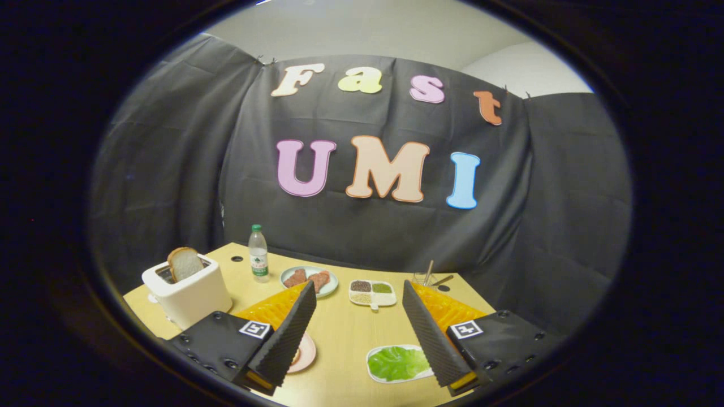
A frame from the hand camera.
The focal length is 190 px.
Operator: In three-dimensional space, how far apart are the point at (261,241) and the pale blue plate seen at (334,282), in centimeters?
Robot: 30.0cm
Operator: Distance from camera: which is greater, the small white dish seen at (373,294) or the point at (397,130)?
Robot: The point at (397,130)
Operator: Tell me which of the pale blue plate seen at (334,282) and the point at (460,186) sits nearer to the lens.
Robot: The pale blue plate seen at (334,282)
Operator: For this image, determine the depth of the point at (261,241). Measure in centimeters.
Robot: 51.9cm
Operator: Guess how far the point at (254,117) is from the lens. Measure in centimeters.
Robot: 78.8cm
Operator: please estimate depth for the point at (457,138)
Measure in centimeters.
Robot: 80.3cm
